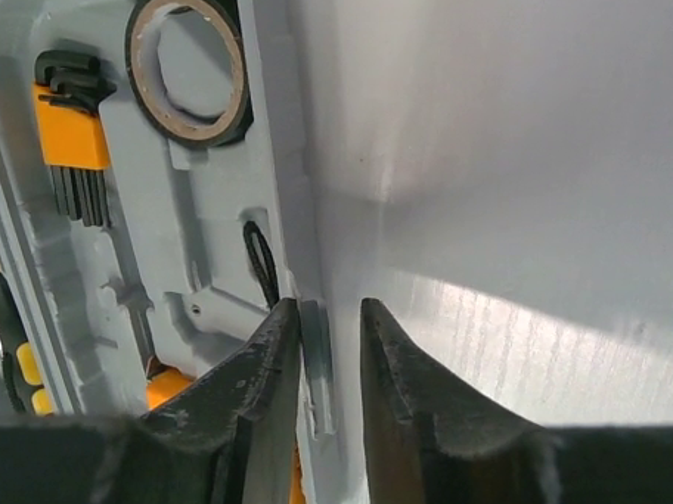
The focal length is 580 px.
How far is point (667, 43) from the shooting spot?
11.2cm

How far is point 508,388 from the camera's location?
16.0 centimetres

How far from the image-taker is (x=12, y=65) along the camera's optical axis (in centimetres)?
19.5

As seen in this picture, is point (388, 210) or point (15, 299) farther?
point (15, 299)

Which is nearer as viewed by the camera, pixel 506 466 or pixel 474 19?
pixel 506 466

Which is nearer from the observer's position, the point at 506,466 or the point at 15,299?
the point at 506,466

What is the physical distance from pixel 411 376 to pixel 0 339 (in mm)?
215

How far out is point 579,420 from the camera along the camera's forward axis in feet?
0.504

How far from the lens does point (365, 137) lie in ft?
0.499

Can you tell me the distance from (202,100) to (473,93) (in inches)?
2.82

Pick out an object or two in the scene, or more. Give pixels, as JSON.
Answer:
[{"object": "black ring", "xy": [188, 64]}]

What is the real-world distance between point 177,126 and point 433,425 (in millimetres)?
117

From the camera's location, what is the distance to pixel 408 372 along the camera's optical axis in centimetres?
9.5

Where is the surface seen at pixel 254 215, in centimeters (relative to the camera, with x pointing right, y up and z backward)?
(-2.4, 1.1, -16.8)

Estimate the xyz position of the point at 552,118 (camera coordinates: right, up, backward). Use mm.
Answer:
(48, 30, -128)

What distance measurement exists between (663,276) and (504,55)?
0.061 m

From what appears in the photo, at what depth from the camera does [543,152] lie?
132mm

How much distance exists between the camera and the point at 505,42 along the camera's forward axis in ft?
0.415
